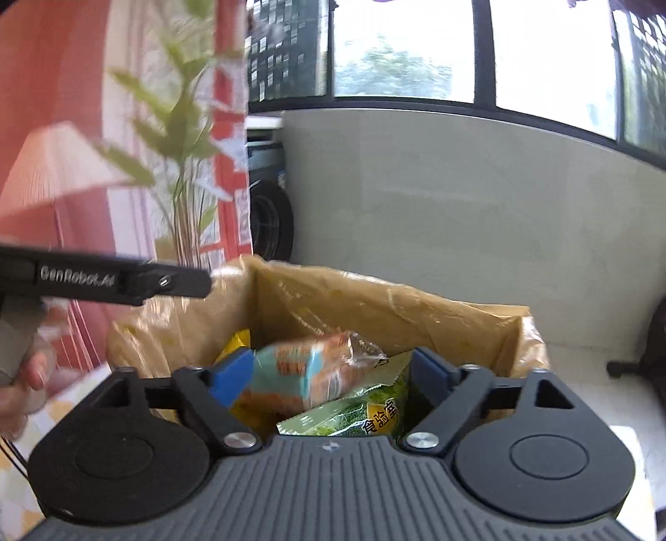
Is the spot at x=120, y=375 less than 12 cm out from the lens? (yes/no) yes
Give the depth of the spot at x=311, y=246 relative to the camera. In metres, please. 1.509 m
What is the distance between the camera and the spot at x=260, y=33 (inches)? 45.5 in
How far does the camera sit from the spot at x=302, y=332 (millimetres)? 321 mm
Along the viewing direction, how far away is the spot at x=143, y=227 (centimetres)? 52.0 cm
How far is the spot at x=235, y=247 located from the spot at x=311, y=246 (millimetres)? 757 mm
